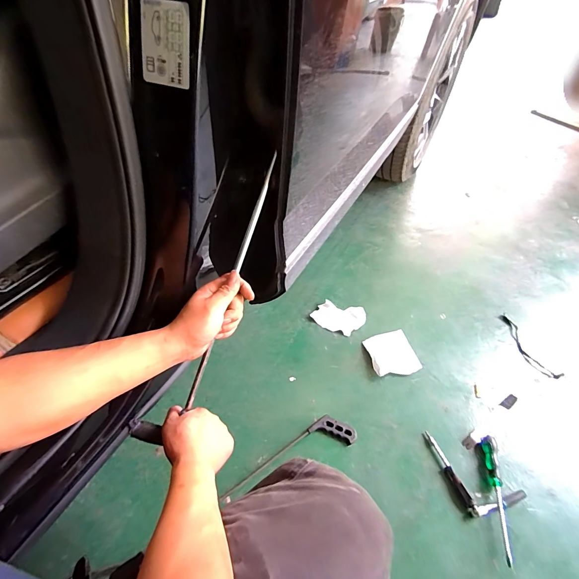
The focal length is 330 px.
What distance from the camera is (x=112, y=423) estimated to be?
0.504 metres

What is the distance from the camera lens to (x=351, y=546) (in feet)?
1.266

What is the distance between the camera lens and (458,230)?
141.0 centimetres

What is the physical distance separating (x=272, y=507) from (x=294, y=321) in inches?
26.05

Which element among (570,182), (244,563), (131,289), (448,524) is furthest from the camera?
(570,182)

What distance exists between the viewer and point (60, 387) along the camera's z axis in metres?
0.384

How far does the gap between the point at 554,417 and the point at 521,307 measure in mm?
397

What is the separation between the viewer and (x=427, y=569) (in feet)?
2.235

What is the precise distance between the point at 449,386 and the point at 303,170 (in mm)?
780

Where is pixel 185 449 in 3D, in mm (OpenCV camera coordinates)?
(-149, 228, 472)

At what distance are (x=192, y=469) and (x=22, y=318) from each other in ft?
1.105

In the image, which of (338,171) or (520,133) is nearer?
(338,171)

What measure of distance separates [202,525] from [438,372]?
813mm

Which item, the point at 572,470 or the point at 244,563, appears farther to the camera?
the point at 572,470

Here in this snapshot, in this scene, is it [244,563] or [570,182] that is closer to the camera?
[244,563]

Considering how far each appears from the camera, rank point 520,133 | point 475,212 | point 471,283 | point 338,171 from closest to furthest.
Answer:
point 338,171 < point 471,283 < point 475,212 < point 520,133

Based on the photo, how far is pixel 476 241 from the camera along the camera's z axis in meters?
1.374

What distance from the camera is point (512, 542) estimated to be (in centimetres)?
71.3

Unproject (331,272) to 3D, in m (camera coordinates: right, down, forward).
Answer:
(0.156, -0.061, 1.214)

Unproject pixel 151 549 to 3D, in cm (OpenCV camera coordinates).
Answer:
(-14.4, 27.1, 34.3)

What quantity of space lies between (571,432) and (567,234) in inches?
37.75

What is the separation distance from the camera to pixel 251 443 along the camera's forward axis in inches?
32.52

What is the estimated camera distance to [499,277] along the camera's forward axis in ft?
4.079
